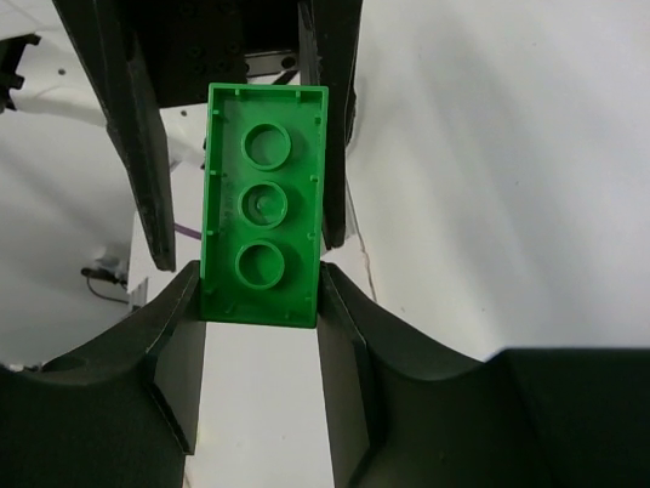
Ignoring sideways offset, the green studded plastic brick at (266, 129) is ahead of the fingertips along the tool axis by 2.0 centimetres.
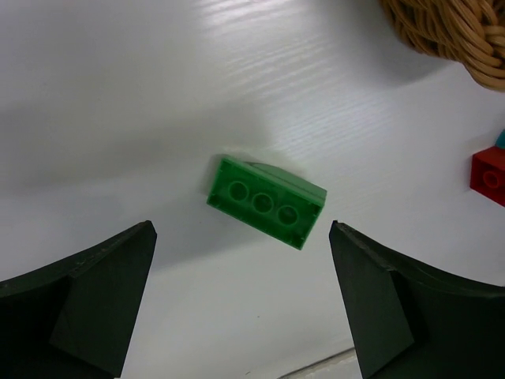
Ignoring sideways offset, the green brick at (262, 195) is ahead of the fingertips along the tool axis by 3.1 centimetres.
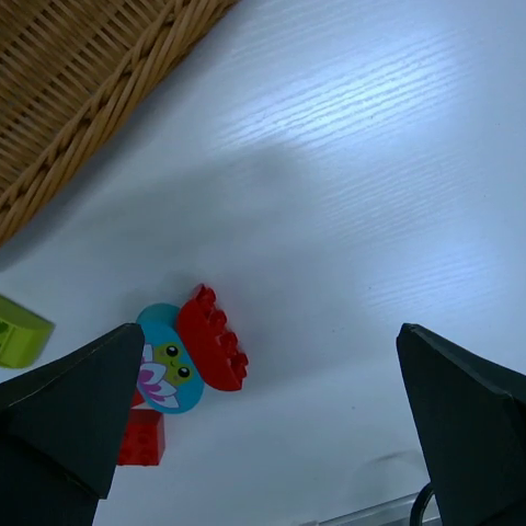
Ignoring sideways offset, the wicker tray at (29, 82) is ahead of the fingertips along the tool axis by 15.2 centimetres.
